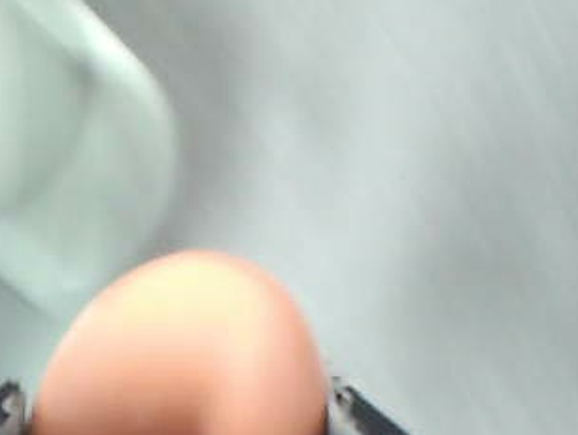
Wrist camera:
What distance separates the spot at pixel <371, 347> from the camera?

It's about 30.9 cm away.

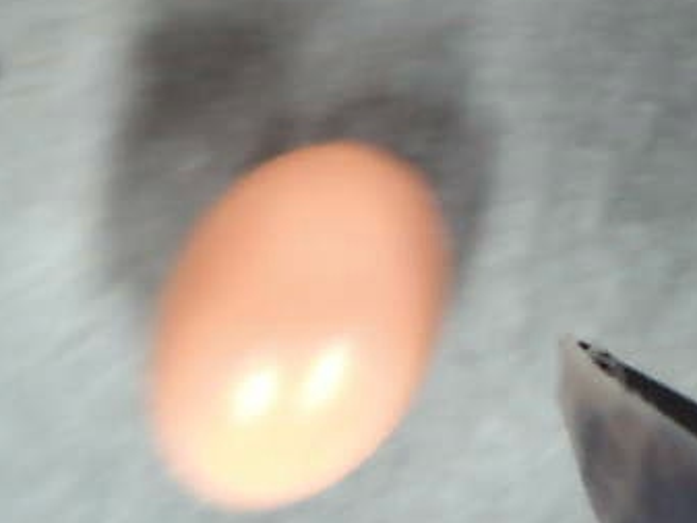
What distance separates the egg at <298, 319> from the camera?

It's about 13.7 cm away.

